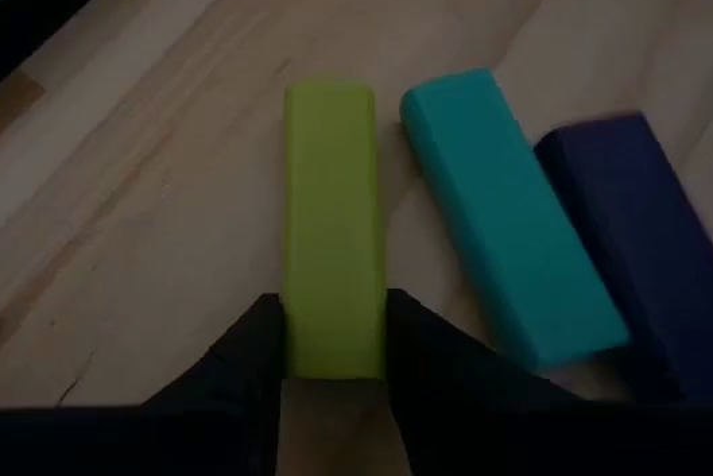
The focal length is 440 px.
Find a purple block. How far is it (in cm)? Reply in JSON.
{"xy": [622, 221], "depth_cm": 9.3}
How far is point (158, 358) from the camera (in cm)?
10.7
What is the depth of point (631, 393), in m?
0.096
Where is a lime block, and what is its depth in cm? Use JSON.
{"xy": [330, 227], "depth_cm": 9.9}
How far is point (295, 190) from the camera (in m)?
0.102
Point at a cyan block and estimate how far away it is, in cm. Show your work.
Pixel: (507, 233)
Edges: (429, 81), (573, 360)
Span in the image = sqrt((573 - 429)**2 + (360 - 81)**2) = 314 px
Physical span ~ 7.0 cm
Distance from the camera = focal length * physical span / span in the image = 440 * 7.0 / 314 = 9.8 cm
